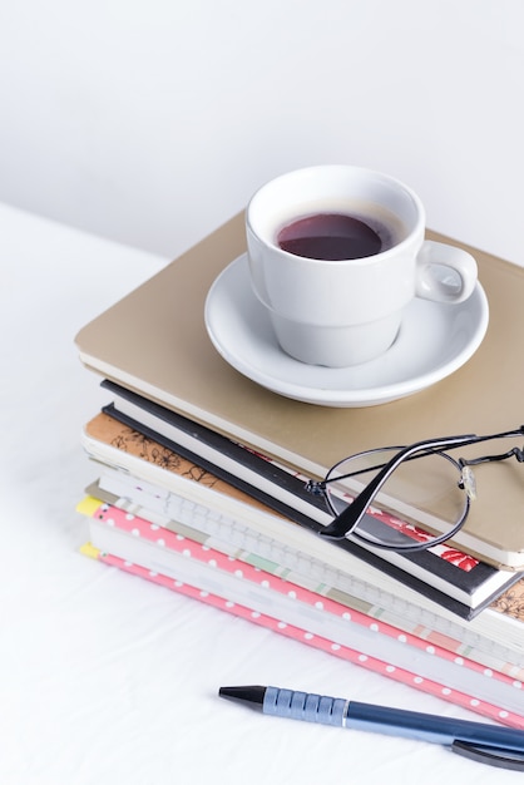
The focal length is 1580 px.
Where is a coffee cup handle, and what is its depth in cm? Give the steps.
Location: (444, 272)
Endpoints: (418, 255), (473, 290)
Apparent span = sqrt((473 - 418)^2 + (290 - 255)^2) = 65 px
Physical span: about 2.9 cm
Distance from the camera = focal length * physical span / apparent span = 1580 * 2.9 / 65 = 70.5 cm
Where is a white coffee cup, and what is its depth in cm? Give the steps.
Location: (346, 285)
Endpoints: (248, 245), (474, 287)
Apparent span = sqrt((474 - 248)^2 + (287 - 245)^2) = 230 px
Physical span: about 10.0 cm
Distance from the camera = focal length * physical span / apparent span = 1580 * 10.0 / 230 = 68.7 cm
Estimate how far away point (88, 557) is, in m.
0.766
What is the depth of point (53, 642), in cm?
72.3
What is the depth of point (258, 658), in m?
0.715
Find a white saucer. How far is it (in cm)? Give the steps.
Location: (354, 385)
Endpoints: (211, 337), (469, 355)
Apparent span = sqrt((469 - 211)^2 + (355 - 337)^2) = 259 px
Physical span: about 11.6 cm
Distance from the camera = focal length * physical span / apparent span = 1580 * 11.6 / 259 = 70.8 cm
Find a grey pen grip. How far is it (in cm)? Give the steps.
Location: (305, 706)
Endpoints: (263, 699), (346, 712)
Apparent span = sqrt((346 - 263)^2 + (712 - 699)^2) = 84 px
Physical span: about 3.6 cm
Distance from the camera = focal length * physical span / apparent span = 1580 * 3.6 / 84 = 67.7 cm
